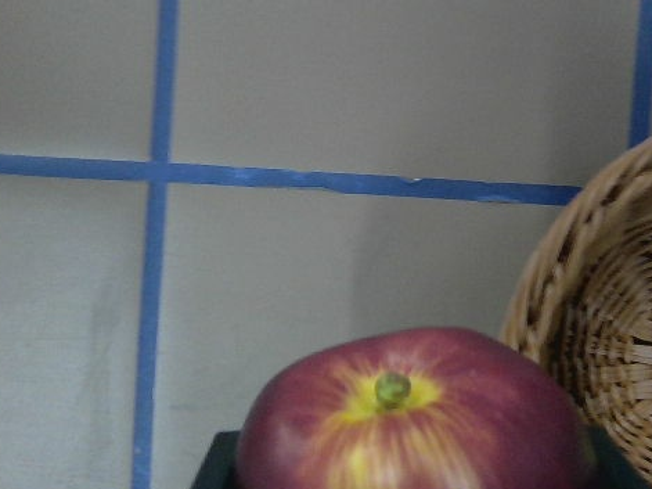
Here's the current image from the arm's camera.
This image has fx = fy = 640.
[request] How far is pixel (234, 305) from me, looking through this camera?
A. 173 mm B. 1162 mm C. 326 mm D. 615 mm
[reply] C
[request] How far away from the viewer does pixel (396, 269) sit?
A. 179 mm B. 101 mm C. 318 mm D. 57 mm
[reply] C
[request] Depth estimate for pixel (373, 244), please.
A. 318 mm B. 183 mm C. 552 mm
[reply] A
